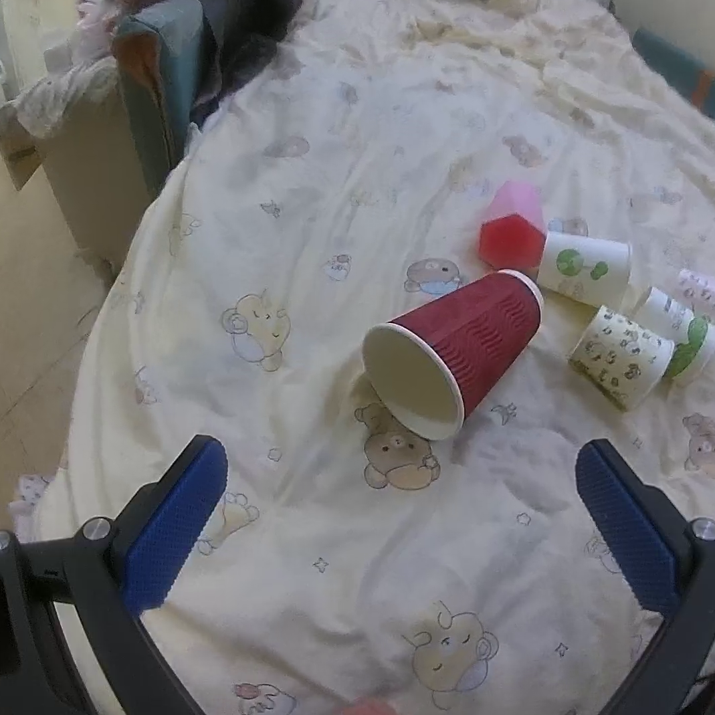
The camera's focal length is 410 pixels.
> Locate the pale pink patterned paper cup and estimate the distance from the camera (centimeters). Answer in JSON.
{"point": [708, 293], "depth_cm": 32.7}
> Where in the image do you see the pink-and-red faceted plastic cup, and how far from the camera (in centimeters)? Answer in JSON.
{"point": [511, 229], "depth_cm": 35.4}
> Point to a cream cartoon-print bedsheet, then give the depth in centimeters. Answer in JSON.
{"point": [330, 562], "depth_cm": 20.1}
